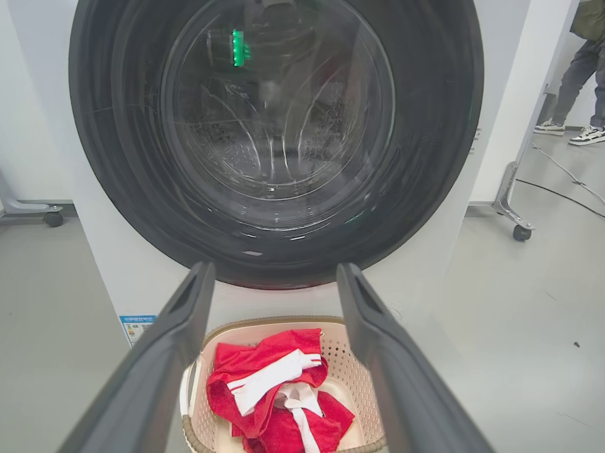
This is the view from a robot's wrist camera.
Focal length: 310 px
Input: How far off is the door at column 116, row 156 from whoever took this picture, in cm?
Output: ~34.3 cm
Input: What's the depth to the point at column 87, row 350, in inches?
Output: ~23.6 in
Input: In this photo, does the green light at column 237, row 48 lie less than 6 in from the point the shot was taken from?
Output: nope
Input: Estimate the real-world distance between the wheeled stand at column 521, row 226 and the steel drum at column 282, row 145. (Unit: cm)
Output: ~95.1 cm
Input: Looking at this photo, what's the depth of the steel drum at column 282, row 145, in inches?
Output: ~17.1 in
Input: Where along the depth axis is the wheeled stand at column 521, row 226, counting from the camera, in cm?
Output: ~103.2 cm
